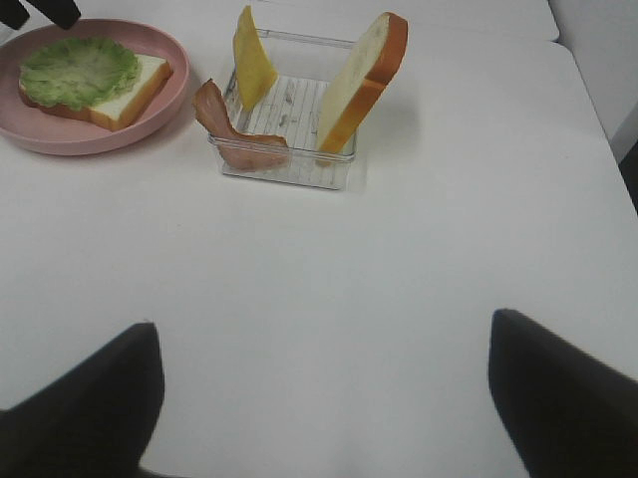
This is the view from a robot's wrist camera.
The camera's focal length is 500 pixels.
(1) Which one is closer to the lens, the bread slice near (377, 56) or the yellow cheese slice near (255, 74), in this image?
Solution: the bread slice
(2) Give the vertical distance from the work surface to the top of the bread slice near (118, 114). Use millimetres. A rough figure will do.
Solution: 25 millimeters
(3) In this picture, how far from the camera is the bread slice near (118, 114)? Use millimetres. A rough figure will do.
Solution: 483 millimeters
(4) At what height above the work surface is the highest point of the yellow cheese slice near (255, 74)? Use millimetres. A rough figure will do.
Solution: 75 millimeters
